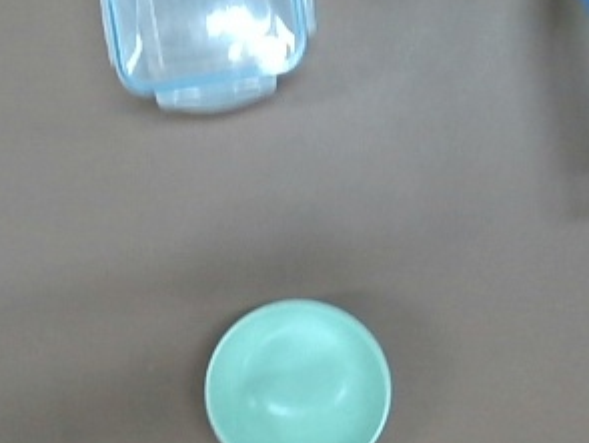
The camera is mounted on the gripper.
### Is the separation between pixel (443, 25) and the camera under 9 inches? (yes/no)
no

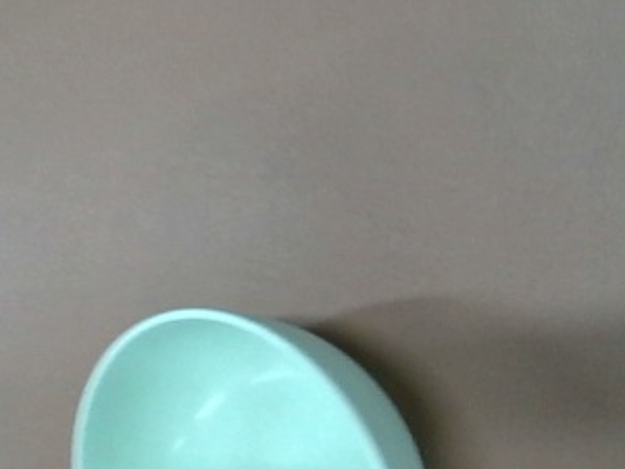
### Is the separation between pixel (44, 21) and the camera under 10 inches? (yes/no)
no

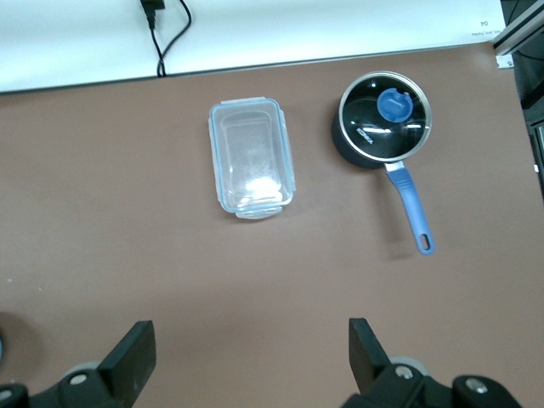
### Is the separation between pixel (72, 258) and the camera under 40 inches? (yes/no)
yes

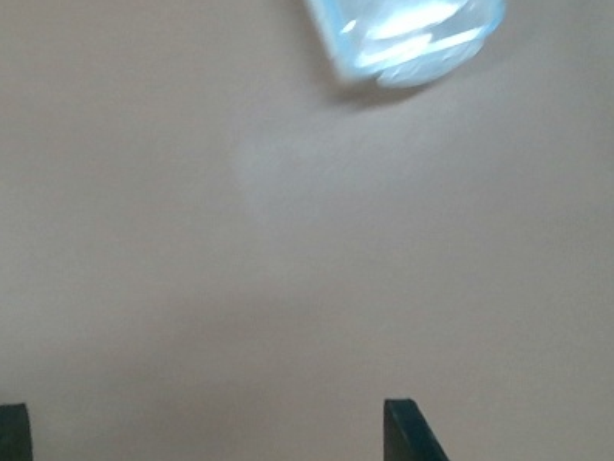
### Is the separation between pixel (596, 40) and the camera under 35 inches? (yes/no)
yes

